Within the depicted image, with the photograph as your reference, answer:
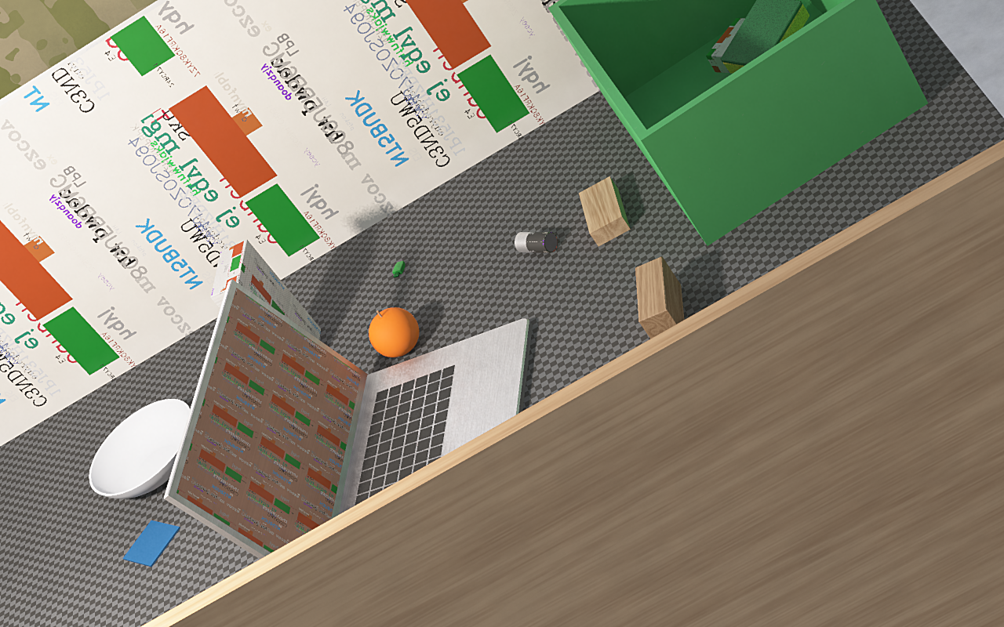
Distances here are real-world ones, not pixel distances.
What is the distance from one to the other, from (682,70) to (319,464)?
72.7cm

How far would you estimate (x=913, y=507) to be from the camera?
5.616ft

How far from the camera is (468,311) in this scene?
2.347 metres

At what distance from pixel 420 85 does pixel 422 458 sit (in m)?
0.623

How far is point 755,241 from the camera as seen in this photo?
2146 mm

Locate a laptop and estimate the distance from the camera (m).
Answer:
(325, 421), 2.240 m

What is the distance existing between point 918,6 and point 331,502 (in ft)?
6.419

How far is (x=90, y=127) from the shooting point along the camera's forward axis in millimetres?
2518

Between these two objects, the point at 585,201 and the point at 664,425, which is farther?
the point at 585,201

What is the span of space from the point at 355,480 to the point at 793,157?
2.068 ft

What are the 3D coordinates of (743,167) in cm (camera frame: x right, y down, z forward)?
(27.6, -16.7, 214.3)

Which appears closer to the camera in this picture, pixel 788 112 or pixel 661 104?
pixel 788 112

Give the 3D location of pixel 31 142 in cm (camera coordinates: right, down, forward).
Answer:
(-62.9, -22.9, 251.6)

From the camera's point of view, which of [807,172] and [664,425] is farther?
[807,172]

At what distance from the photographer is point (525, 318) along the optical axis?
225.2cm

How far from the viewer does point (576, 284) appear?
2.268 meters

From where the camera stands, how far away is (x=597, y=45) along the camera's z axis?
8.055 feet

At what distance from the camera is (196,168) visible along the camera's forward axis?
101.49 inches
